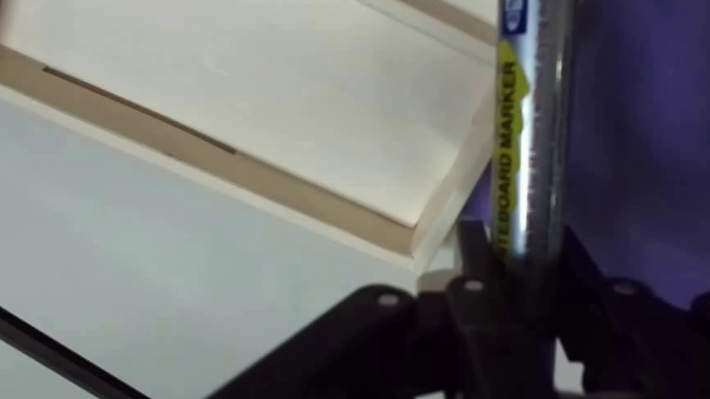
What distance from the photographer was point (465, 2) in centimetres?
21.0

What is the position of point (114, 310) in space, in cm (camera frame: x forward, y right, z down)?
(30.0, -11.5, 5.3)

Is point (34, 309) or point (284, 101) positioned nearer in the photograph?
point (284, 101)

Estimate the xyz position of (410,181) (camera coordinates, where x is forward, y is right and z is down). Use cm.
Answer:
(24.3, 2.3, -0.8)

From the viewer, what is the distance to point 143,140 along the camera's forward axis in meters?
0.23

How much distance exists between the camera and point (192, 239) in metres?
0.28

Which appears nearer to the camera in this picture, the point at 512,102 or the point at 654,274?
the point at 512,102

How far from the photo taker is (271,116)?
241 mm

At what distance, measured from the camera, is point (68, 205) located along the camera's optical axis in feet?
0.91

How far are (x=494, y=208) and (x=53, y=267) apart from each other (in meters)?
0.23

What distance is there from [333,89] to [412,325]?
5.21 inches

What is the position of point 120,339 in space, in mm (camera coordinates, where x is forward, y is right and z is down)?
(308, -115, 69)

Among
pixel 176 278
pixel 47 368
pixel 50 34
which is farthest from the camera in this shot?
pixel 47 368

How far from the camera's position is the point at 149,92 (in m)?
0.24

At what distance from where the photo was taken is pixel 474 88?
22.3 cm

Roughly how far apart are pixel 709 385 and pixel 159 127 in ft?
0.70

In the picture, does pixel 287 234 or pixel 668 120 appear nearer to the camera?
pixel 668 120

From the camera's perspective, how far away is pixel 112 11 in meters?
0.23

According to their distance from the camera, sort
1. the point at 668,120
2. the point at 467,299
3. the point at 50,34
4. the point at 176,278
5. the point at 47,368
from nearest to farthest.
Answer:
the point at 467,299, the point at 668,120, the point at 50,34, the point at 176,278, the point at 47,368

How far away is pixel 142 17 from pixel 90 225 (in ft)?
0.33

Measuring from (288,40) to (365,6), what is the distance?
0.03m

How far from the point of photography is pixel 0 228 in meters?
0.29

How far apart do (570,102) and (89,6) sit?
0.603 ft
